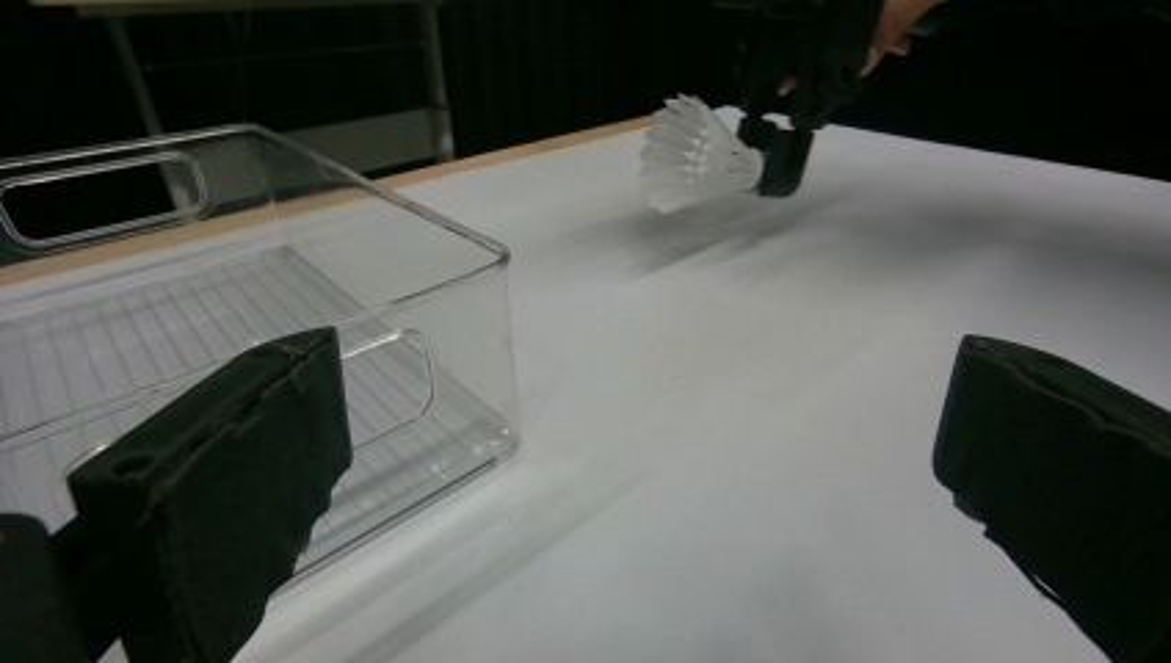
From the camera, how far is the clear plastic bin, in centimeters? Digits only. 35.5
